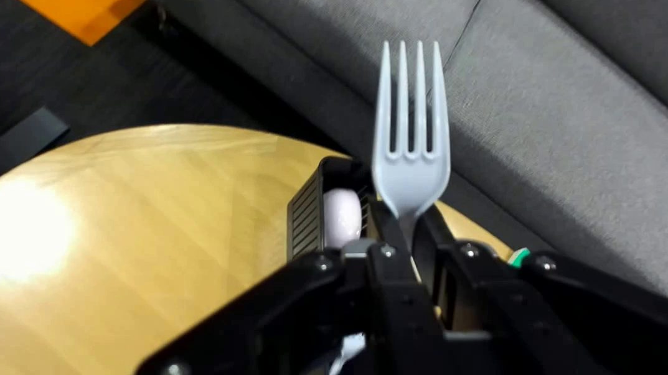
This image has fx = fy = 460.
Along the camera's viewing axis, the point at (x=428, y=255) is 6 inches out.
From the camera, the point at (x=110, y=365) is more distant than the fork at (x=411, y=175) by 9 inches.
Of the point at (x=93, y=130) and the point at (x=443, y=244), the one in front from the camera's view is the point at (x=443, y=244).
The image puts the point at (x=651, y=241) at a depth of 41 inches.
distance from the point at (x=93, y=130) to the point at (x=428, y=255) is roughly 44 inches
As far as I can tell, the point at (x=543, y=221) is 41 inches from the camera.
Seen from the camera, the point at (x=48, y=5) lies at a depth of 45 inches.
